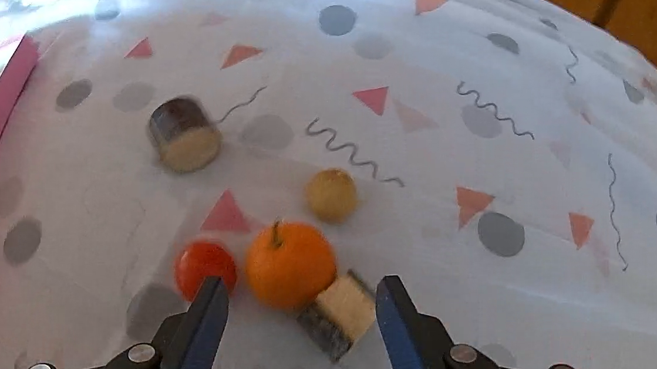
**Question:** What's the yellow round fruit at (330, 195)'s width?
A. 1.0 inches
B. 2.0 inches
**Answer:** A

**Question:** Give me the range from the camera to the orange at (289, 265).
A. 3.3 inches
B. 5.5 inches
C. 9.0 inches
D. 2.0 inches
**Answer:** B

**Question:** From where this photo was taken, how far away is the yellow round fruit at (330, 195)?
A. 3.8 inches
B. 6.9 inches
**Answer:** B

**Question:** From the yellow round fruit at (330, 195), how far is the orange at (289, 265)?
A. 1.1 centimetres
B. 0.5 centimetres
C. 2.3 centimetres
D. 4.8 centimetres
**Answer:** D

